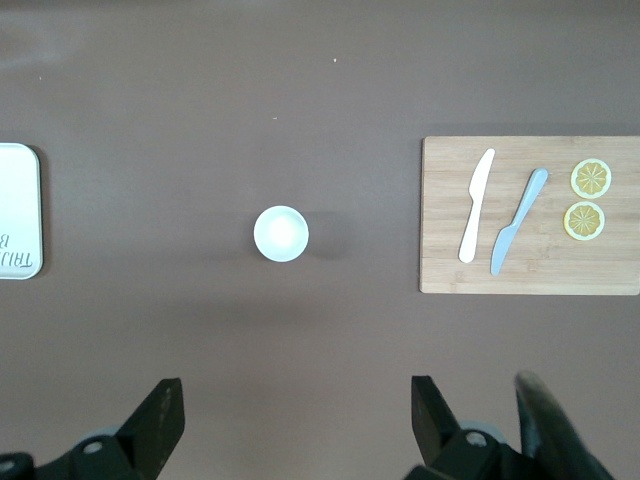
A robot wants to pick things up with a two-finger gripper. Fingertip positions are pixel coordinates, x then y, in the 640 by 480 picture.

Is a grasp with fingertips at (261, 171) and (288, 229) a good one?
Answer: No

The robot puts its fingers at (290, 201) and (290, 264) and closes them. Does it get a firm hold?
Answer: Yes

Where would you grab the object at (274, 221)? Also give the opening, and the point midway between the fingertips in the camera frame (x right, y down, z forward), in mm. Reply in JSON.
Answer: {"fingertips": [[273, 203], [295, 262]], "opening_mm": 90, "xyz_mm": [-54, -13, 552]}

